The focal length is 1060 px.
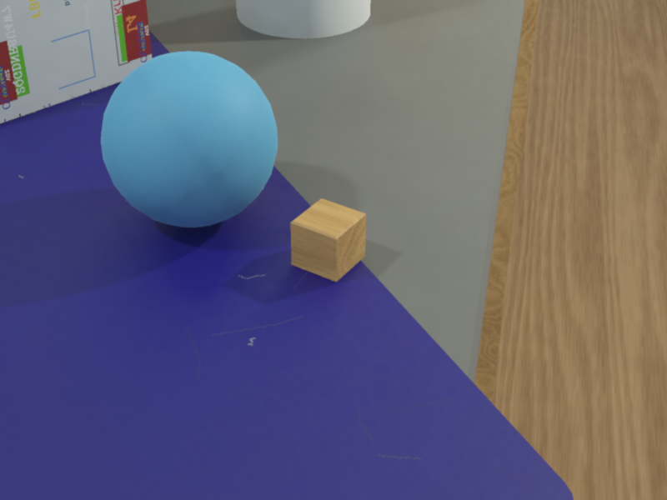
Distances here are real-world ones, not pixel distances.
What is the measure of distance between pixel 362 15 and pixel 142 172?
246 millimetres

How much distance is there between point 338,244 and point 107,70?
19.7 cm

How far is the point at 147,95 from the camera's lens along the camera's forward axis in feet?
1.233

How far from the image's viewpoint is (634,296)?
1.546 metres

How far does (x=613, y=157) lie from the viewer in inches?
74.22

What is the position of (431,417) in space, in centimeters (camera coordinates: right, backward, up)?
(3.0, -32.7, -5.2)

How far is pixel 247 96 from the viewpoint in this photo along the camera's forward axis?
15.17 inches

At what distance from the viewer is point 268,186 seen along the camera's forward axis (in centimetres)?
44.1

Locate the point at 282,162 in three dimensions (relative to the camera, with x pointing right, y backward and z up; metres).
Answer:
(-0.022, -0.461, 0.038)

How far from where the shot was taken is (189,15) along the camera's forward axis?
1.966ft

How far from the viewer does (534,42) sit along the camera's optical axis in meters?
2.305

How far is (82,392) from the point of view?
336 millimetres

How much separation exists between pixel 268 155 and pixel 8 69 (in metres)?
0.155

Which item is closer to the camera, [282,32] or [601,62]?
[282,32]

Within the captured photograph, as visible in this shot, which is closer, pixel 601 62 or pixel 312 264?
pixel 312 264

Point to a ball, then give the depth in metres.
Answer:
(189, 139), 0.372 metres

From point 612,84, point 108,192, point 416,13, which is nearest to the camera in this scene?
point 108,192

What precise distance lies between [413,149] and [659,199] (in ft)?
4.575
